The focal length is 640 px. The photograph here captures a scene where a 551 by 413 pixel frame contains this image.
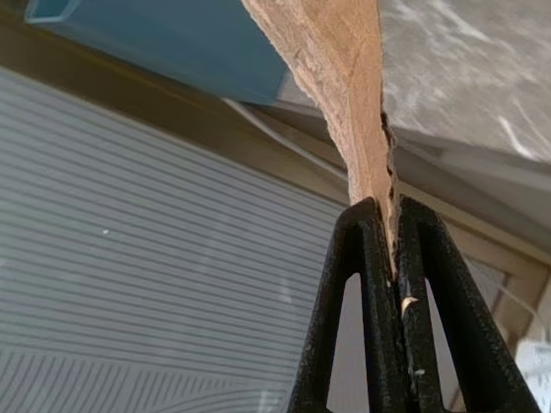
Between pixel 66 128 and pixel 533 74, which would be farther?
pixel 66 128

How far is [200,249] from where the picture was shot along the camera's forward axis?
81.1cm

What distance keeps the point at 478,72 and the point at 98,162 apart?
0.44 m

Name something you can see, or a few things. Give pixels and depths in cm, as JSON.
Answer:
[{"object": "scrap", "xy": [316, 11], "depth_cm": 12.9}]

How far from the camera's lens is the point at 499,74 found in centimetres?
38.4

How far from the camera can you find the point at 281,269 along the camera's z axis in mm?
889

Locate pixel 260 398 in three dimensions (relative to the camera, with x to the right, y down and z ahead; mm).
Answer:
(-21, 280, 936)

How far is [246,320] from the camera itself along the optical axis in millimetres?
882

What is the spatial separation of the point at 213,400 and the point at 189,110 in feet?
1.34

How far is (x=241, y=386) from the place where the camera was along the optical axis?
0.91 m

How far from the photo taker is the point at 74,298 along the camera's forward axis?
2.441ft

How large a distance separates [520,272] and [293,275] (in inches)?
20.83

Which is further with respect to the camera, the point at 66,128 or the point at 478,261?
the point at 478,261

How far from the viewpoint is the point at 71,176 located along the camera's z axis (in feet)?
2.29

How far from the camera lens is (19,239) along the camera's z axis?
2.269 ft

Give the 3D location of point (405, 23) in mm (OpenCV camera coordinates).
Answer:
(93, -131, 460)

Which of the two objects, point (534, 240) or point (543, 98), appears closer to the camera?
point (543, 98)

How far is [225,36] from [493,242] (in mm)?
771
